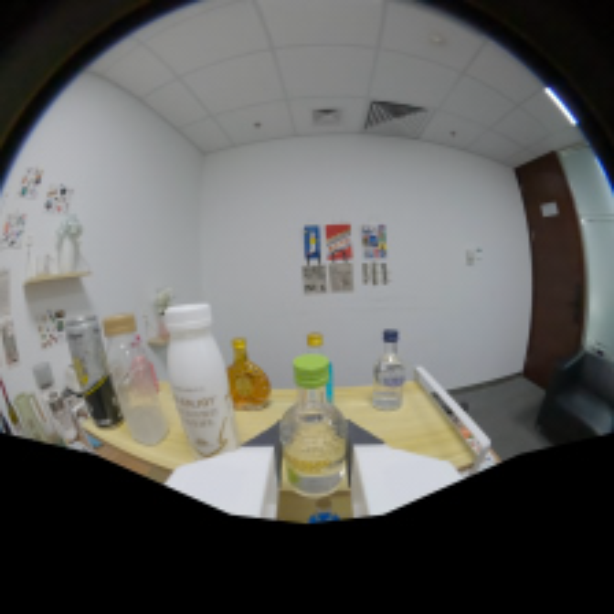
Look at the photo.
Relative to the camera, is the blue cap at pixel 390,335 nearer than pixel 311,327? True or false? True
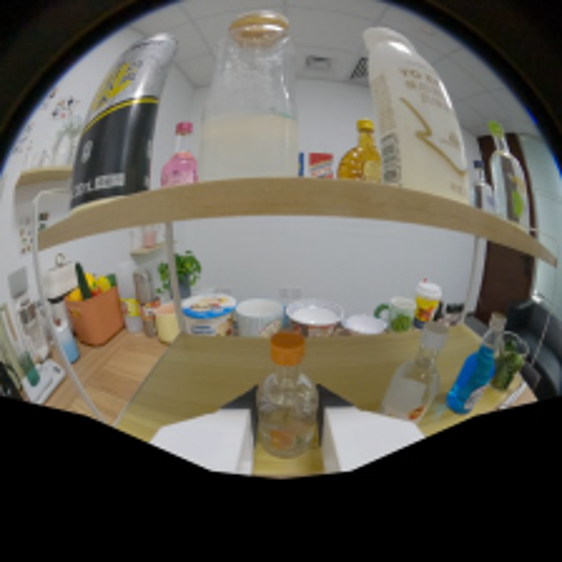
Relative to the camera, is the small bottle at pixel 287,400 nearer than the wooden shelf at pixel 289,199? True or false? False
